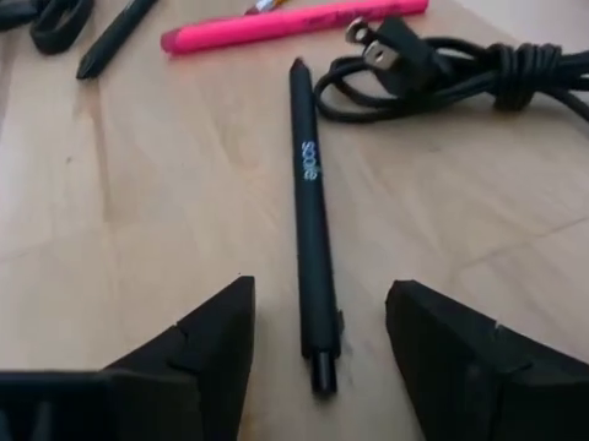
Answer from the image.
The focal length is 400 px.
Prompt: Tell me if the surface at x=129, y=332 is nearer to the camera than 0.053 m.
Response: no

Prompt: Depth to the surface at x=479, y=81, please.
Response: Maybe 14.0 cm.

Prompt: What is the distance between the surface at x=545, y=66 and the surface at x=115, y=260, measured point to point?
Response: About 15.9 cm.

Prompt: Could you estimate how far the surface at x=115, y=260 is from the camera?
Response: Estimated at 12.8 cm.

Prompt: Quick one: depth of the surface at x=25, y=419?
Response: It's 3.5 cm away.

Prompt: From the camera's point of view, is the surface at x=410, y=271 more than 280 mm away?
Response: no

